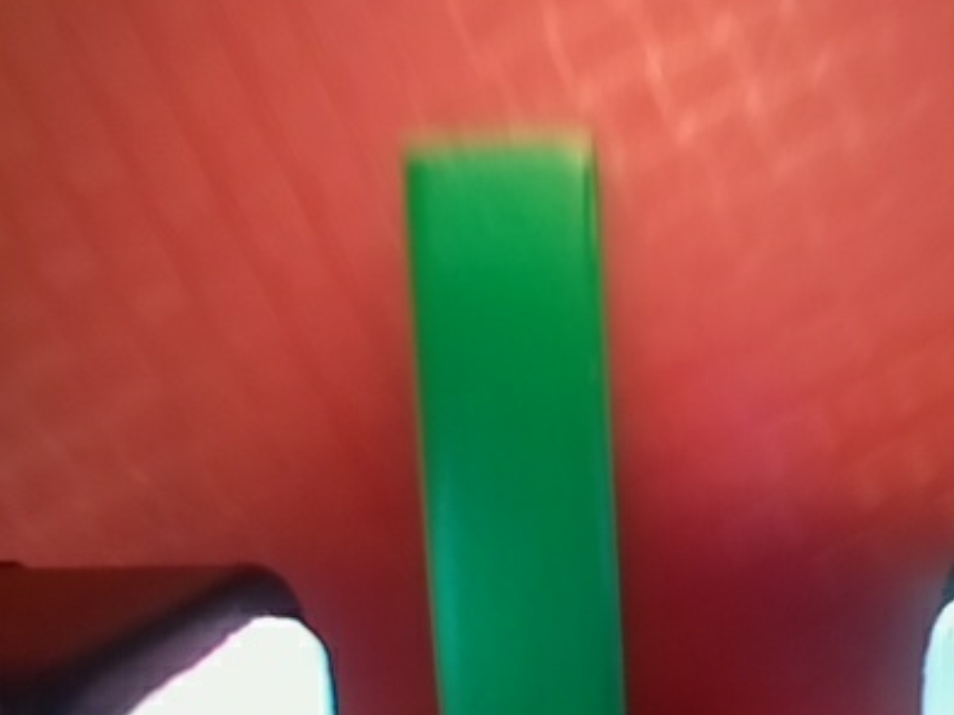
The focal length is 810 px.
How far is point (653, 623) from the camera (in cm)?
9.8
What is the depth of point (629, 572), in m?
0.097
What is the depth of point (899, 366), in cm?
9.6
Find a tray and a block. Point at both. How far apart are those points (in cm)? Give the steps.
Tray: at (950, 100), depth: about 9.4 cm
Block: at (514, 511), depth: about 7.8 cm
Offset across the image: about 6.7 cm
Depth offset = 9.4 - 7.8 = 1.6 cm
Straight-line distance = sqrt(offset across the image^2 + depth offset^2) = sqrt(6.7^2 + 1.6^2) = 6.9 cm
